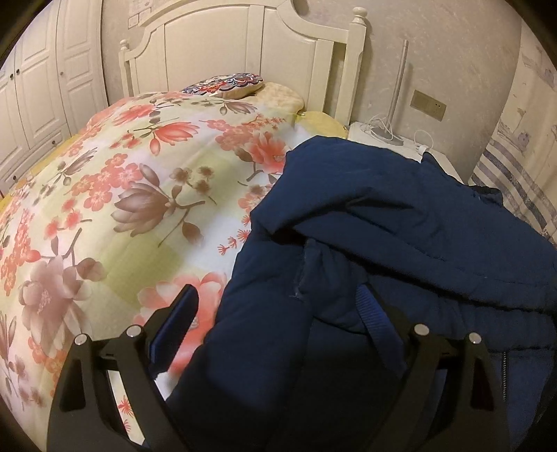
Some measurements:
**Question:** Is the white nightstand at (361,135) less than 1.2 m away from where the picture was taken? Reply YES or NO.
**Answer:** YES

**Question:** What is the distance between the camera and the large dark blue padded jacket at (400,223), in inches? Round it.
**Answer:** Around 5 in

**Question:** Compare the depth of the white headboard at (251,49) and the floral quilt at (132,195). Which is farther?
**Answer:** The white headboard

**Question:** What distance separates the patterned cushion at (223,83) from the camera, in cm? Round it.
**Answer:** Around 62 cm

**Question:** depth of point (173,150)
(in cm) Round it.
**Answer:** Around 19 cm

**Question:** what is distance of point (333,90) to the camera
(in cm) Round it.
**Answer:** Around 79 cm

